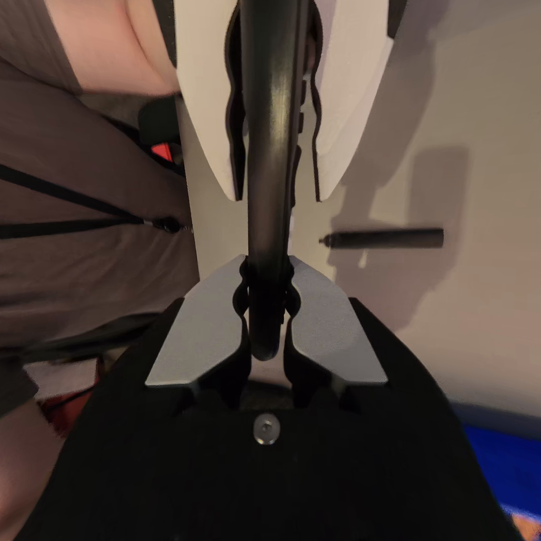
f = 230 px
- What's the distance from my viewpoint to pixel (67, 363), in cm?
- Somewhere near 142.7 cm.
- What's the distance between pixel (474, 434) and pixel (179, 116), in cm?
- It comes to 58.5 cm.
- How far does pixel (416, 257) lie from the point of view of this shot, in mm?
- I'd estimate 262 mm.
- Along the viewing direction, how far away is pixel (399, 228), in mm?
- 265 mm or so.
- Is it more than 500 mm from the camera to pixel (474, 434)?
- no
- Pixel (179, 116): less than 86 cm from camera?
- yes
